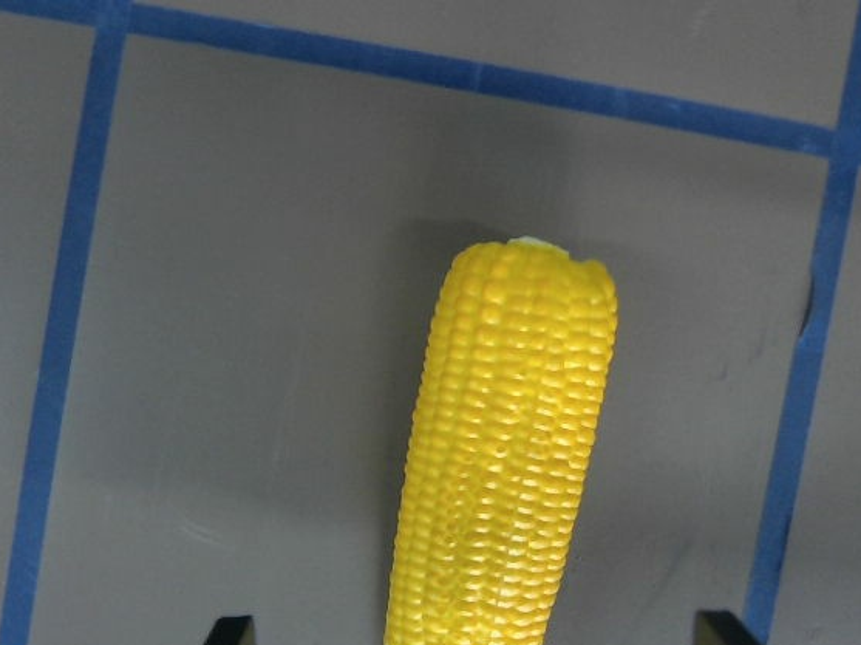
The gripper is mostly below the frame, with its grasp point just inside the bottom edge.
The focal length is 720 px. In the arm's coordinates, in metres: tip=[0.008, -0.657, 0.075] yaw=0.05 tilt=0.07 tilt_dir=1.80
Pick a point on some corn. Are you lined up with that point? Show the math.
Corn: pixel (509, 495)
Spot straight below the gripper: (460, 586)
Gap right in the image ≈ 0.013 m
Gap up in the image ≈ 0.024 m
Image right, in the arm's axes = (cos(yaw), sin(yaw)) = (cos(0.05), sin(0.05)) = (0.999, 0.050)
Image up, in the arm's axes = (-sin(yaw), cos(yaw)) = (-0.050, 0.999)
Move = gap right * image right + gap up * image up = 0.013 * (0.999, 0.050) + 0.024 * (-0.050, 0.999) = (0.012, 0.025) m
Target = tip + move = (0.008, -0.657) + (0.012, 0.025) = (0.020, -0.632) m
Distance to move = sqrt(0.012^2 + 0.025^2) = 0.028 m
Lined up (within 0.02 m)? 0.028 >= 0.02, so no
